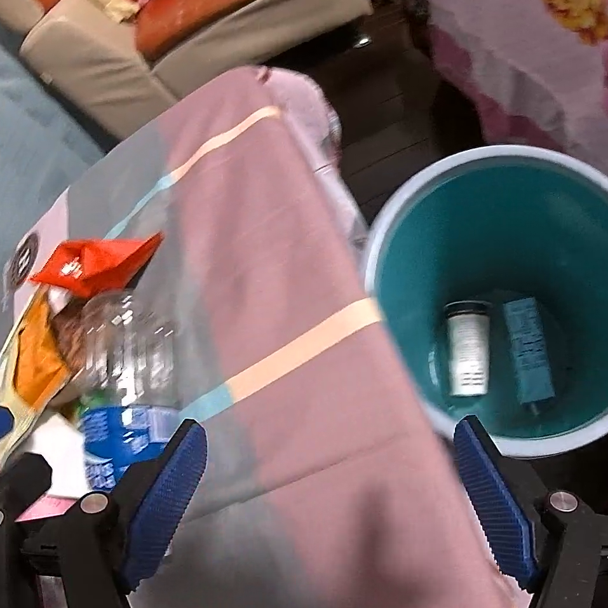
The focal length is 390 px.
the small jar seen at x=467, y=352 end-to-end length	11 cm
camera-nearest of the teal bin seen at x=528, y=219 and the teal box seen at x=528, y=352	the teal bin
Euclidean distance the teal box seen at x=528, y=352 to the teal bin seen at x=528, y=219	16 cm
